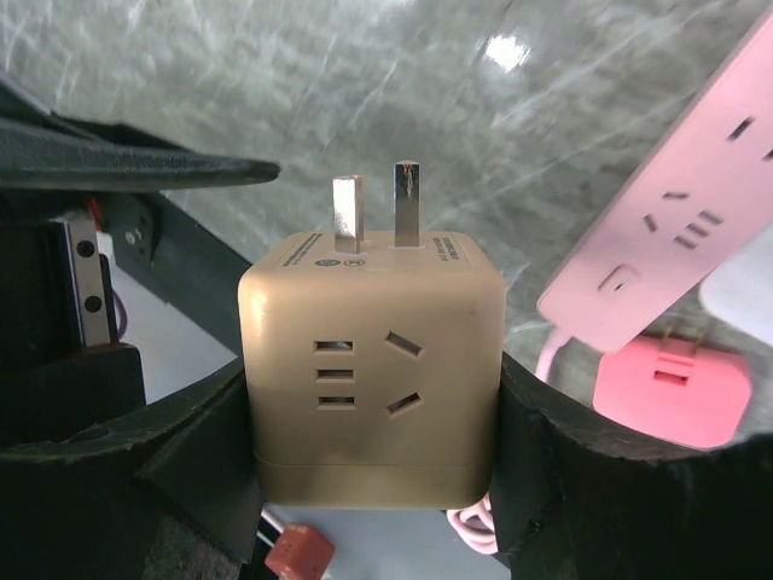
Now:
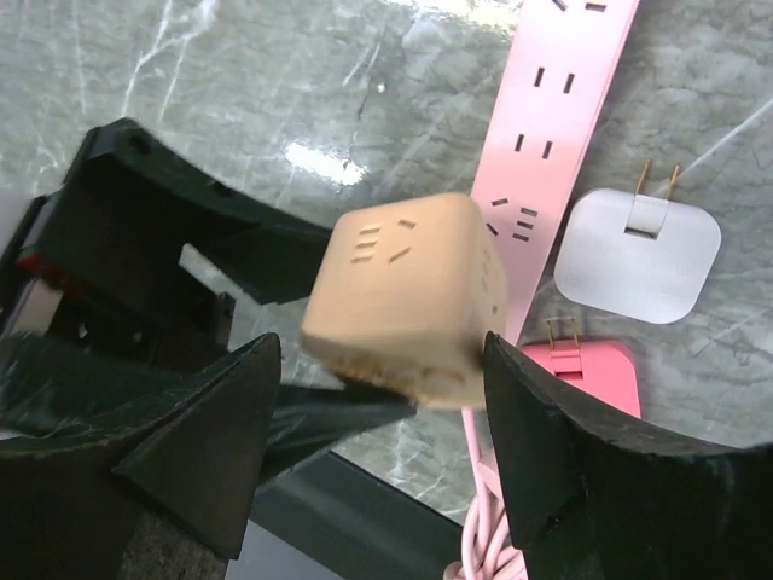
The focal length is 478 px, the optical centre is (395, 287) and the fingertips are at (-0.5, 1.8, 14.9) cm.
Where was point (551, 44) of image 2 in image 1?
out of view
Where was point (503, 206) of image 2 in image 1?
[677, 201]
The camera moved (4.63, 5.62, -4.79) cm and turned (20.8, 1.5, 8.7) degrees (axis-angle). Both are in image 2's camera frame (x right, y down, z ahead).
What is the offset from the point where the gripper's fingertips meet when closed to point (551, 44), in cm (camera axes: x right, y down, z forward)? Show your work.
Match in image 1: out of view, so can't triangulate
Estimated depth ≈ 19.6 cm
Right of the camera ≈ 6.5 cm
Down from the camera ≈ -10.1 cm
From the fingertips = (right, down, depth) - fingertips = (6.5, -10.1, 19.6) - (-0.5, 1.8, 14.9) = (7.0, -11.9, 4.7) cm
Would the fingertips close on that exact spot? no
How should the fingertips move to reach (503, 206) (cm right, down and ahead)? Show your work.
Match in image 1: (677, 201)
Lens distortion: small
Corrected for the turn = (677, 201) rotated by (-20.8, -1.5, -8.7) degrees = (654, 336)
Disparity in x = 654 - 503 = 151 px
Pixels from centre = 654 - 395 = 259 px
Depth = (focal length · move right - pixels from centre · move ahead) / disparity = (478 · 4.63 - 259 · (-4.79)) / 151 = (2213.14 - (-1240.61)) / 151 = 3453.75 / 151 = 22.9 cm
Right of the camera = (x - centre x) · depth / focal length = (503 - 395) · 22.9 / 478 = 5.2 cm
Down from the camera = (y - centre y) · depth / focal length = (206 - 287) · 22.9 / 478 = -3.9 cm
From the fingertips = (right, down, depth) - fingertips = (5.2, -3.9, 22.9) - (-0.5, 1.8, 14.9) = (5.7, -5.7, 8.0) cm
Would the fingertips close on that exact spot? no
